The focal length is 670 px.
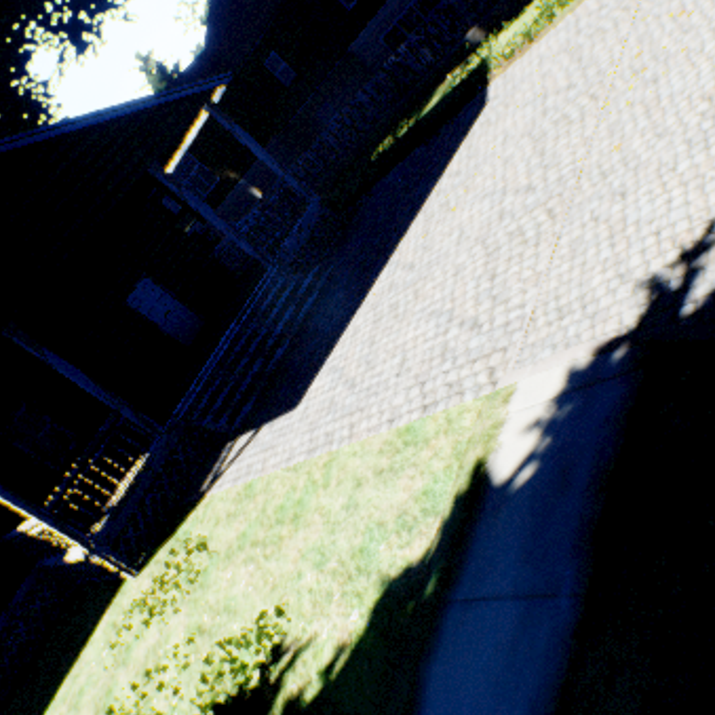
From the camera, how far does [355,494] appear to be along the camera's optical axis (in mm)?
7329

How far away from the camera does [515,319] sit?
7.00m

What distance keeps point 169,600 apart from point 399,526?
17.7 ft

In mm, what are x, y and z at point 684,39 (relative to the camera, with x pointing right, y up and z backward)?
(3779, 3670, -8119)

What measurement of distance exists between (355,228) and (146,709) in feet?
38.3

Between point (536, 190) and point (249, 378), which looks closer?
point (536, 190)

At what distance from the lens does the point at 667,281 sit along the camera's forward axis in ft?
17.4

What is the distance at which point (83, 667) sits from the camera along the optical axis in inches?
442

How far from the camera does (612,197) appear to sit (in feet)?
23.0

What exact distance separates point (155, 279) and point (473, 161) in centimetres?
1105

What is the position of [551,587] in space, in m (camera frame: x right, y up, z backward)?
(1.19, -1.42, -4.11)

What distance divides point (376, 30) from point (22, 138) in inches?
661

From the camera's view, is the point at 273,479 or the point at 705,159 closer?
the point at 705,159

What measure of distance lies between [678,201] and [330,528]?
462 centimetres

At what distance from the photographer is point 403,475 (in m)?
6.73

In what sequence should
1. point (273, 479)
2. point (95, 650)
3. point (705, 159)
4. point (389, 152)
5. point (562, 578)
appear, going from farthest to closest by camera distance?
point (389, 152) → point (95, 650) → point (273, 479) → point (705, 159) → point (562, 578)

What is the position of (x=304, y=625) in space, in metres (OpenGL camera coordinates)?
(-0.51, -2.59, -6.37)

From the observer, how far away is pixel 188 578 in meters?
9.75

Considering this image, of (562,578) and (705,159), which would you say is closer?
(562,578)

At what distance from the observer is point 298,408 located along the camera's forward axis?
1095 centimetres

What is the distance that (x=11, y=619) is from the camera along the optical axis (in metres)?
15.1

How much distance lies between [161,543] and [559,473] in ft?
31.4

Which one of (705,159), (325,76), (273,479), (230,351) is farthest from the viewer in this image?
(325,76)
